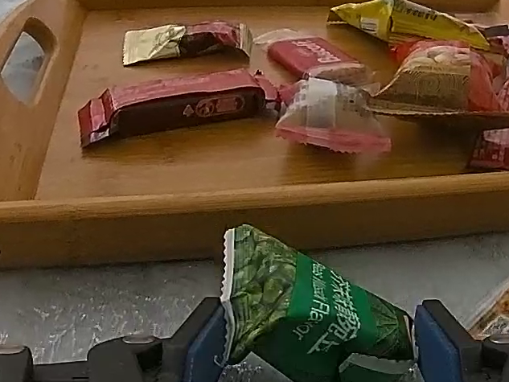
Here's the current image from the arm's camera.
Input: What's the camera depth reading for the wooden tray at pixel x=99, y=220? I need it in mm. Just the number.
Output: 185
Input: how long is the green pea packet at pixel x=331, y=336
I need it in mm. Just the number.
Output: 48
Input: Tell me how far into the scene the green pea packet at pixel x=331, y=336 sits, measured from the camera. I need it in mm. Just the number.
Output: 135
